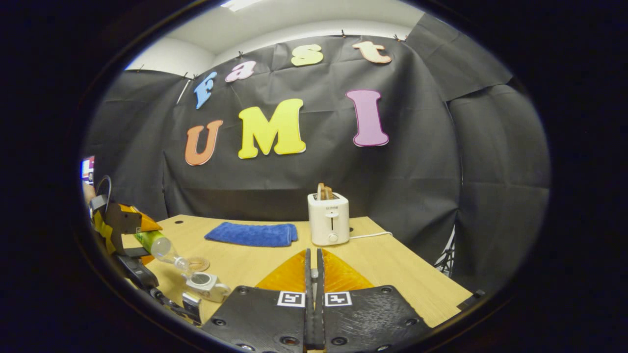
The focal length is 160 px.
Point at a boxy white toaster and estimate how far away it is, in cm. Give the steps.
Position in the image: (327, 211)
Edge pixels: (309, 220), (349, 217)
Span in the image = sqrt((349 - 309)**2 + (220 - 217)**2) = 40 px
Actual span ~ 12.9 cm
Distance = focal length * actual span / span in the image = 160 * 12.9 / 40 = 51.6 cm
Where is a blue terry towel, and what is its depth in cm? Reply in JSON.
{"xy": [253, 236], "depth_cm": 57.8}
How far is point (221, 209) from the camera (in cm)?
84.5
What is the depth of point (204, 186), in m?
0.822
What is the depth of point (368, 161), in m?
0.674
